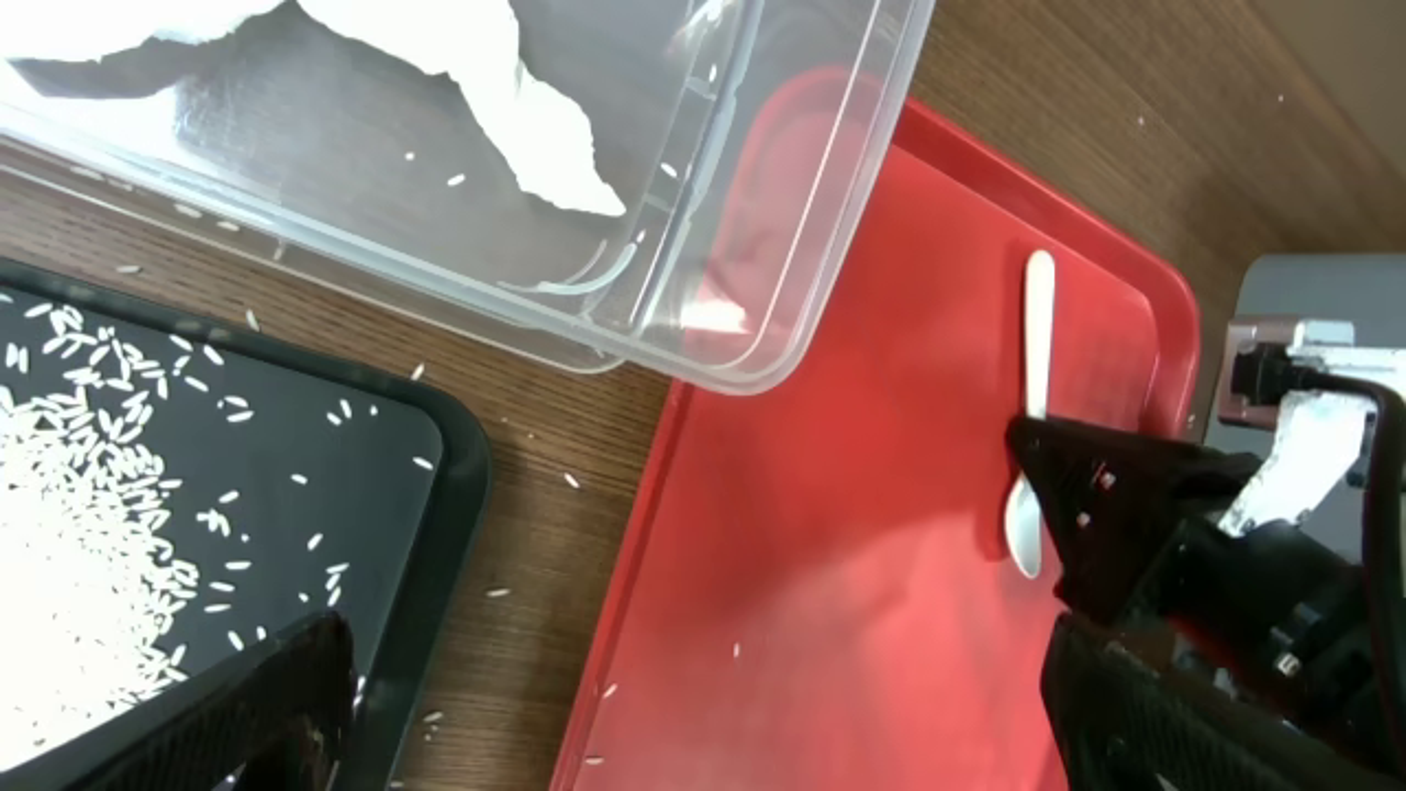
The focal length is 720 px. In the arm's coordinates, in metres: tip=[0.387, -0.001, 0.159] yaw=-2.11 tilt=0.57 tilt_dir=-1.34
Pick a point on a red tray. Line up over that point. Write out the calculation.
Red tray: pixel (818, 651)
Going straight down, the gripper lands at: (497, 459)
Error right in the picture ≈ 0.138 m
Error up in the picture ≈ -0.094 m
Picture right, in the arm's axes = (cos(yaw), sin(yaw)) = (cos(-2.11), sin(-2.11)) = (-0.513, -0.858)
Picture up, in the arm's axes = (-sin(yaw), cos(yaw)) = (0.858, -0.513)
Move = error right · picture right + error up · picture up = 0.138 · (-0.513, -0.858) + (-0.094) · (0.858, -0.513) = (-0.151, -0.070) m
Goal = tip + move = (0.387, -0.001) + (-0.151, -0.070) = (0.236, -0.071) m
Distance to move = √((-0.151)² + (-0.070)²) = 0.166 m
Already lined up (within 0.02 m)? 0.166 ≥ 0.02, so no
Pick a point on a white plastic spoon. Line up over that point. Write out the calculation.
White plastic spoon: pixel (1022, 506)
Going straight down, the gripper lands at: (497, 459)
Error right in the picture ≈ 0.254 m
Error up in the picture ≈ -0.038 m
Picture right, in the arm's axes = (cos(yaw), sin(yaw)) = (cos(-2.11), sin(-2.11)) = (-0.513, -0.858)
Picture up, in the arm's axes = (-sin(yaw), cos(yaw)) = (0.858, -0.513)
Move = error right · picture right + error up · picture up = 0.254 · (-0.513, -0.858) + (-0.038) · (0.858, -0.513) = (-0.163, -0.198) m
Goal = tip + move = (0.387, -0.001) + (-0.163, -0.198) = (0.224, -0.199) m
Distance to move = √((-0.163)² + (-0.198)²) = 0.256 m
Already lined up (within 0.02 m)? 0.256 ≥ 0.02, so no
